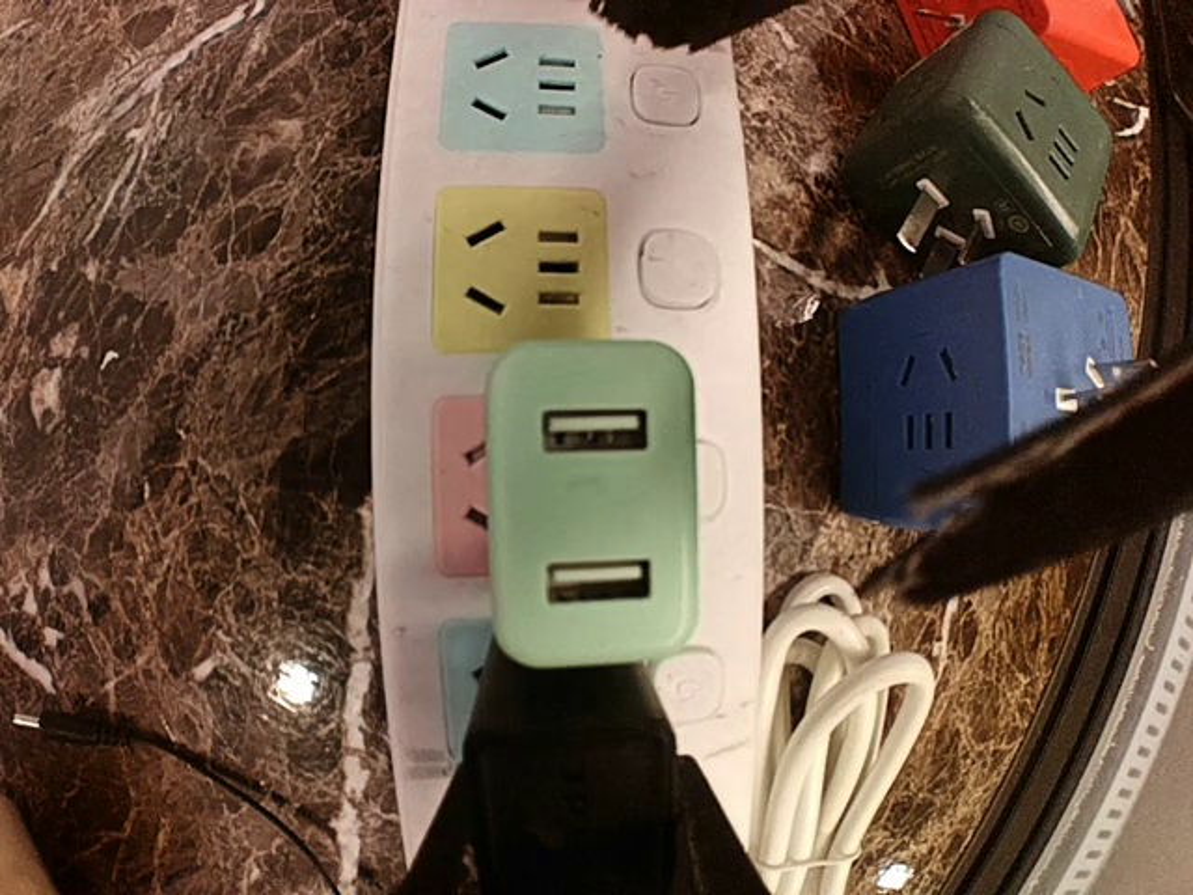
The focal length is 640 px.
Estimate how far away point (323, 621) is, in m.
0.140
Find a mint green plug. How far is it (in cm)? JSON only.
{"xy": [589, 424], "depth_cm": 7.4}
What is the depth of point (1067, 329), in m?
0.110
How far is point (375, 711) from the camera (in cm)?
14.2
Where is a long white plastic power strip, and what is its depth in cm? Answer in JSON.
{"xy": [668, 172], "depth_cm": 12.3}
